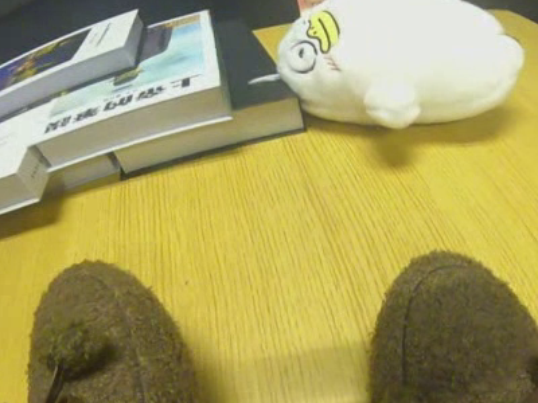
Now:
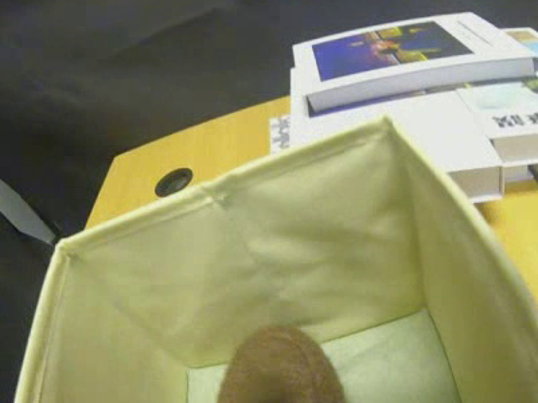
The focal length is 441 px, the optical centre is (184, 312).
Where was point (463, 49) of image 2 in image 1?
[71, 56]
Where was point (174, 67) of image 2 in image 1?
out of view
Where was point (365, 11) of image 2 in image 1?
[75, 25]
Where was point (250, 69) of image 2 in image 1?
out of view
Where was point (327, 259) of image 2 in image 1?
out of view
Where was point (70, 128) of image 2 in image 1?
out of view
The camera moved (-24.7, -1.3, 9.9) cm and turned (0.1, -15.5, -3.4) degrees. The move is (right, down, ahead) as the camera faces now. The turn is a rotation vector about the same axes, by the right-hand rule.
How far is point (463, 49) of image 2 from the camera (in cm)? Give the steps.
Same point in image 1: (71, 56)
Lens distortion: too large to triangulate
Depth by eye ≈ 26.9 cm
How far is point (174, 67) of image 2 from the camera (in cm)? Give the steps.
Same point in image 1: out of view, so can't triangulate
Depth by eye ≈ 58.5 cm
